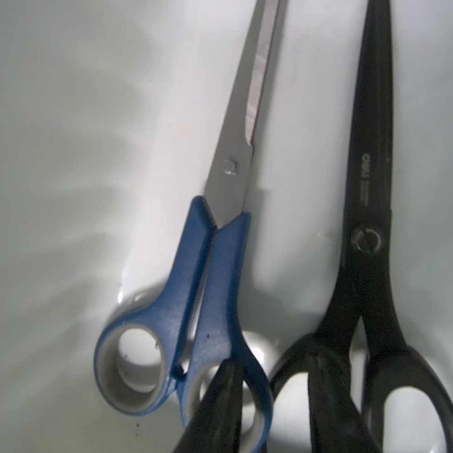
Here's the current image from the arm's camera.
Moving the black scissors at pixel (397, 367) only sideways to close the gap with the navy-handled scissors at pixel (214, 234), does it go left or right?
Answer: left
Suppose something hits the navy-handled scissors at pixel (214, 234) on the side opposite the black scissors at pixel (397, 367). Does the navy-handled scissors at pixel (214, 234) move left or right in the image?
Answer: right
